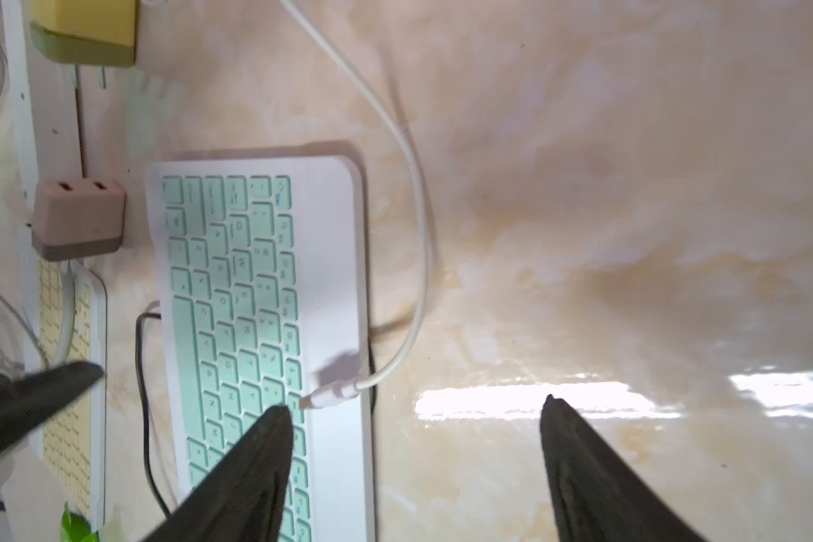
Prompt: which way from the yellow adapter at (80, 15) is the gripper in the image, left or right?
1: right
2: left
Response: 1

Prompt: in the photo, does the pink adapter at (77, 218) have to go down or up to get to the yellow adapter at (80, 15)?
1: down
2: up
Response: 2

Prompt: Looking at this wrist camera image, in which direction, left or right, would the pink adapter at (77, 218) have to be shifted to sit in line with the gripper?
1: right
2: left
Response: 1

